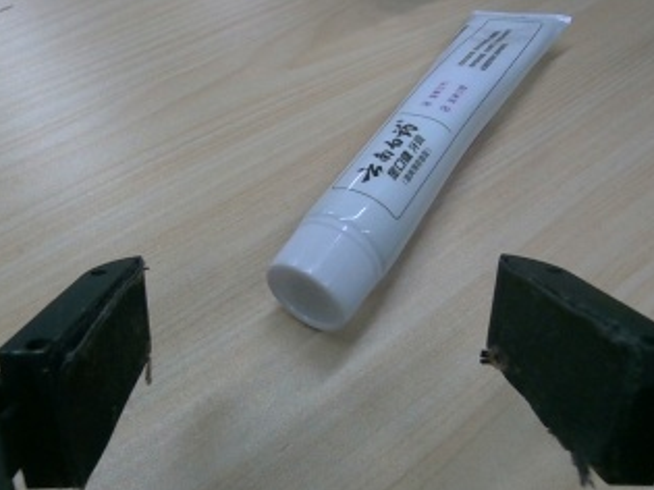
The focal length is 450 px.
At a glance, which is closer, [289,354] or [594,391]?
[594,391]

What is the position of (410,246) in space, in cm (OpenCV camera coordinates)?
(2.8, 0.0, 15.9)

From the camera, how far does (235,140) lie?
0.186 meters

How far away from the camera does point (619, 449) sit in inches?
2.59

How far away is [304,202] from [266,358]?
0.062 meters

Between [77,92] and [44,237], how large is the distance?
86 mm

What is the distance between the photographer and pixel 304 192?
17.1 centimetres

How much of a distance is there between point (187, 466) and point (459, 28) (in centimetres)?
24.1

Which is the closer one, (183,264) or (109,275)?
(109,275)

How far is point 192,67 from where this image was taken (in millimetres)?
215

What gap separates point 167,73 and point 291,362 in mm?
157

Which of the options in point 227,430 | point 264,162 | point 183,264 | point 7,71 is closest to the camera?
point 227,430

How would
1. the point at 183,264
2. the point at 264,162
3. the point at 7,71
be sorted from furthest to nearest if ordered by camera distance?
the point at 7,71
the point at 264,162
the point at 183,264

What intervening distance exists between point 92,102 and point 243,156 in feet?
0.264

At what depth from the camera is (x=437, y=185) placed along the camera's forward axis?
151 mm

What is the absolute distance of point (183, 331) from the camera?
13.5 cm

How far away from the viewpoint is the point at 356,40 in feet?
0.770

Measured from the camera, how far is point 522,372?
0.273 ft

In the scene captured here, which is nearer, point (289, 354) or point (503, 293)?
point (503, 293)

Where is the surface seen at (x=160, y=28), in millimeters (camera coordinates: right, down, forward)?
(-90, -117, 235)

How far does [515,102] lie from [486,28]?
1.52 inches

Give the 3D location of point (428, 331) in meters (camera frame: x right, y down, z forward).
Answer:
(0.031, 0.026, 0.140)

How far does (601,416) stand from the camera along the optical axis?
0.220ft
